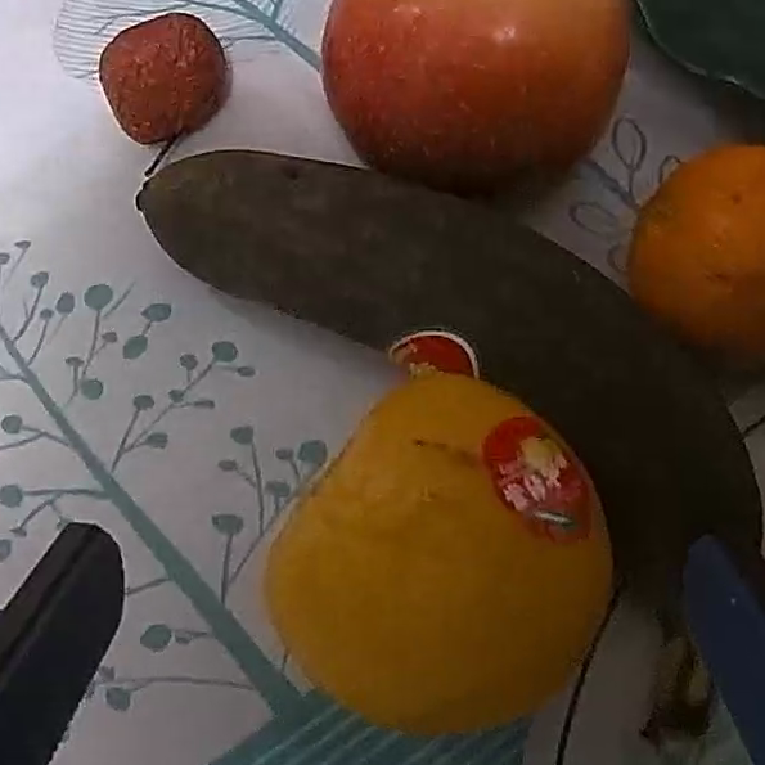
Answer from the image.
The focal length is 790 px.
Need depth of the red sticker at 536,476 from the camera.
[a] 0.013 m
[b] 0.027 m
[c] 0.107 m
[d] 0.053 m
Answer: [c]
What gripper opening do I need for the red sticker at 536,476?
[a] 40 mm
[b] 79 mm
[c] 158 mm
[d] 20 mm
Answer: [d]
